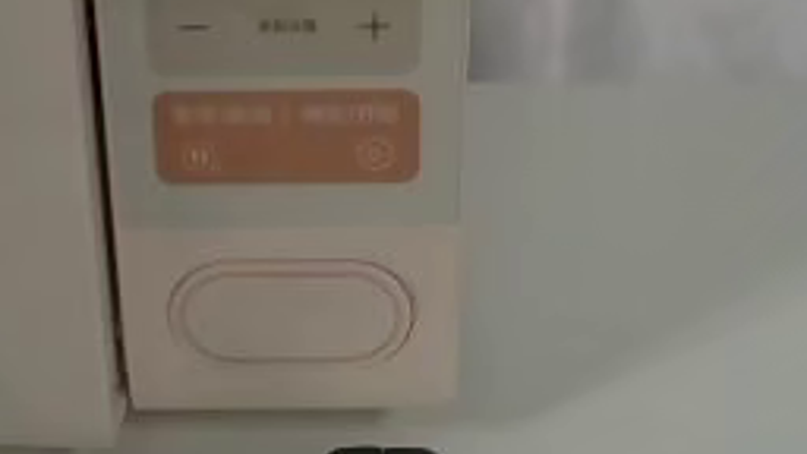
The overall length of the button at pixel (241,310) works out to 5.6 cm.
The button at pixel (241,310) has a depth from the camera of 29.0 cm.
